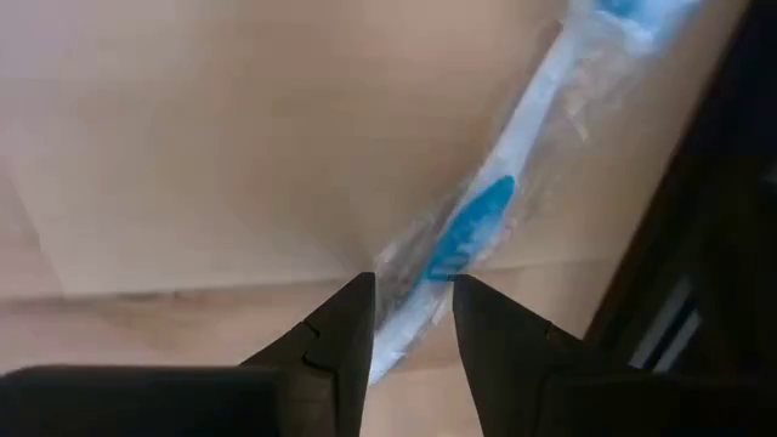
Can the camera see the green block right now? No.
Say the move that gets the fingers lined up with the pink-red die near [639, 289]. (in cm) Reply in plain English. This image doesn't seem to have a pink-red die in it.
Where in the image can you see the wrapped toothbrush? [486, 219]
